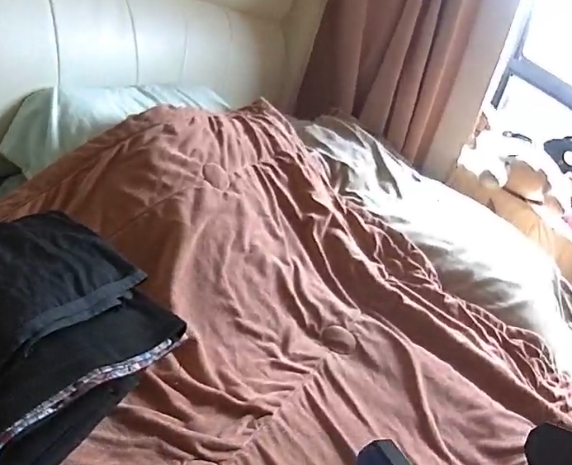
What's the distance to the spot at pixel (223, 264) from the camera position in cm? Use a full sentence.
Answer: The camera is separated from the spot at pixel (223, 264) by 72.0 cm.
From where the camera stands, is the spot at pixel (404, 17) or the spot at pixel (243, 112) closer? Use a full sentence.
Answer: Of the spot at pixel (404, 17) and the spot at pixel (243, 112), nearest the camera position is the spot at pixel (243, 112).
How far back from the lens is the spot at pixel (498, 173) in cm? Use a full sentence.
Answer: Seen from the camera, the spot at pixel (498, 173) lies at a depth of 166.1 cm.
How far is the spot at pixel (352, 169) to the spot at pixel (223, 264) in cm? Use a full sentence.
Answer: The spot at pixel (352, 169) and the spot at pixel (223, 264) are 64.3 cm apart.
